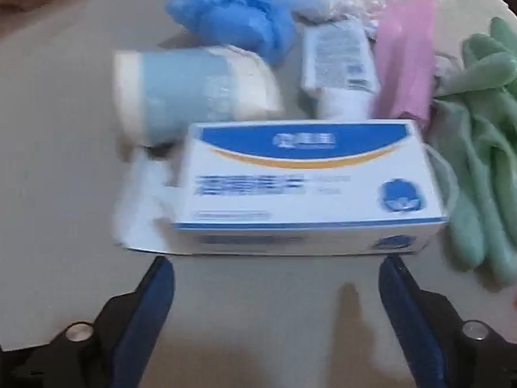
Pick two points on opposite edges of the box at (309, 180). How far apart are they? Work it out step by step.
Physical size ≈ 5.6 cm
Endpoints: (309, 121), (310, 254)
Size in the image = √((310 − 309)² + (254 − 121)²) = 133 px
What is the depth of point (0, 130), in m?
0.189
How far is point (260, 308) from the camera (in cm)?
13.3
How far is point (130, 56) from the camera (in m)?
0.157
